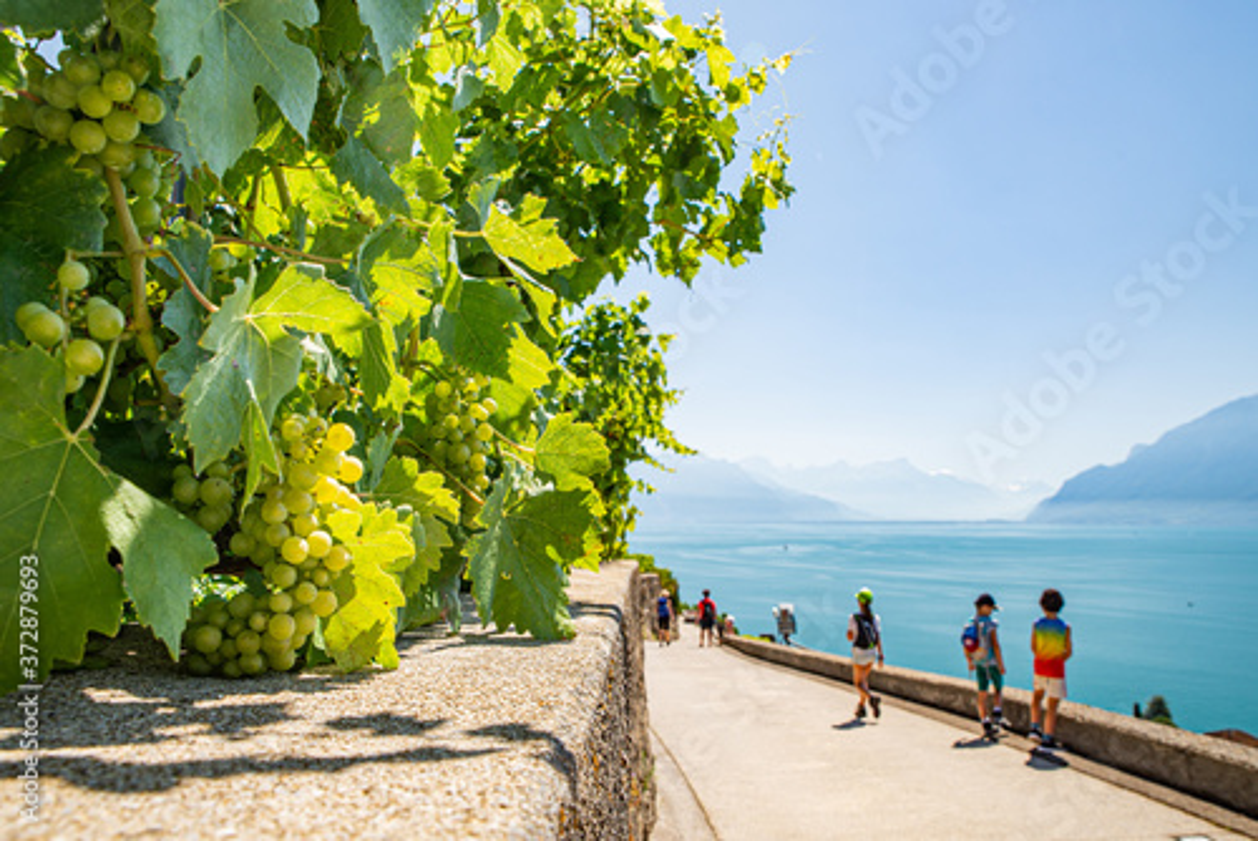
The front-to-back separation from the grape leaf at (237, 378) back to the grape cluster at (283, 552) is 10.7 centimetres.
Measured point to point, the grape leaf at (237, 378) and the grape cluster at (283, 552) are 15.2 centimetres apart.
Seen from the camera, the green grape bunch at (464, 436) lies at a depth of 93.0 centimetres.
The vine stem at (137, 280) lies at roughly 55.1 centimetres from the camera.
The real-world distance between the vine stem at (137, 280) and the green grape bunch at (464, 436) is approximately 40.7 centimetres.
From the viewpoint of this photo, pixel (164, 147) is 57.0 centimetres away.
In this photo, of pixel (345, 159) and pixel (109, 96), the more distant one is pixel (345, 159).
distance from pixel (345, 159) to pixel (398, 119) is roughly 5.2 centimetres
